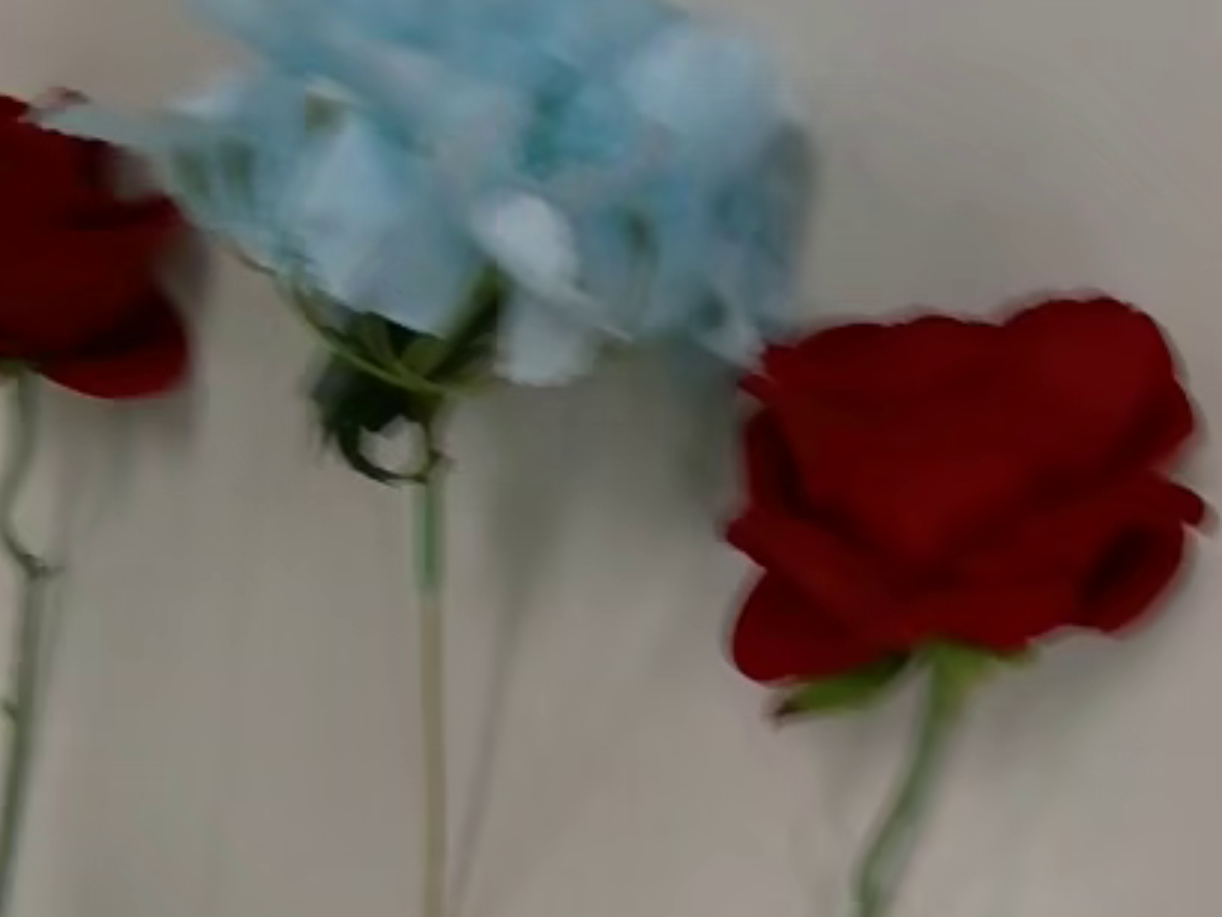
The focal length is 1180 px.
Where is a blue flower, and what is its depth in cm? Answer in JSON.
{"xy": [417, 112], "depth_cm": 19.8}
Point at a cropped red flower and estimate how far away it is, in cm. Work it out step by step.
Location: (1031, 471)
Endpoints: (742, 513), (1178, 454)
Apparent size = √((1178 − 742)² + (513 − 454)²) = 440 px
Real size ≈ 7.8 cm
Depth = focal length × real size ÷ apparent size = 1180 × 7.8 ÷ 440 = 20.9 cm
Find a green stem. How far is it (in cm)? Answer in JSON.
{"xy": [429, 738], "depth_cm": 33.7}
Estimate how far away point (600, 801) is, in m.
0.318
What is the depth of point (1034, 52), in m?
0.226
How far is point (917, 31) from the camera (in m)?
0.234
